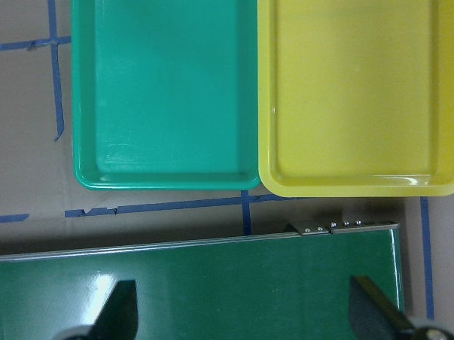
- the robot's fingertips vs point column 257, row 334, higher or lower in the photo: higher
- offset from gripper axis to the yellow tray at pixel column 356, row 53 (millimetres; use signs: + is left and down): -173, -163
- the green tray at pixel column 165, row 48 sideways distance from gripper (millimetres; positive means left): 79
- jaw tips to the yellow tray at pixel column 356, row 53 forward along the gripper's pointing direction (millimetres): 320
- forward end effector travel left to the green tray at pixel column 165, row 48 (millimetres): 330
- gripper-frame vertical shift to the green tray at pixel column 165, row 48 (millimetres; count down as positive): -171
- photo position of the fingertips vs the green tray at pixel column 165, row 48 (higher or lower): lower
